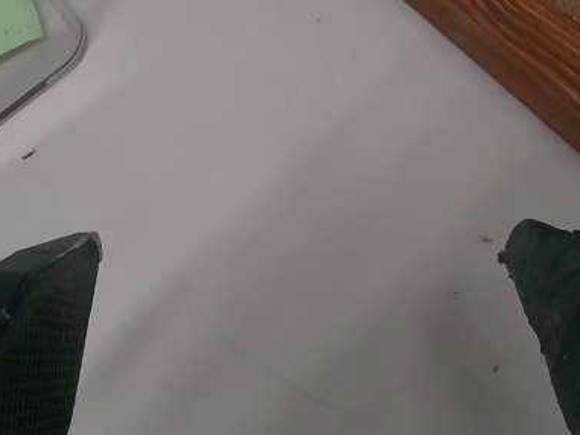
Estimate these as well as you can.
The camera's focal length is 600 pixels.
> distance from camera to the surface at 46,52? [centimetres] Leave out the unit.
21.2
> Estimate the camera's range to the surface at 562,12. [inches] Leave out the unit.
6.8
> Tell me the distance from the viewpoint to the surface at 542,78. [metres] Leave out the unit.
0.168
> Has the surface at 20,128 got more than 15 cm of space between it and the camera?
yes
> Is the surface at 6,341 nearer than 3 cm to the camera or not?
no
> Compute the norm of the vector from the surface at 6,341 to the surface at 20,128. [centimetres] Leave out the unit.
16.5
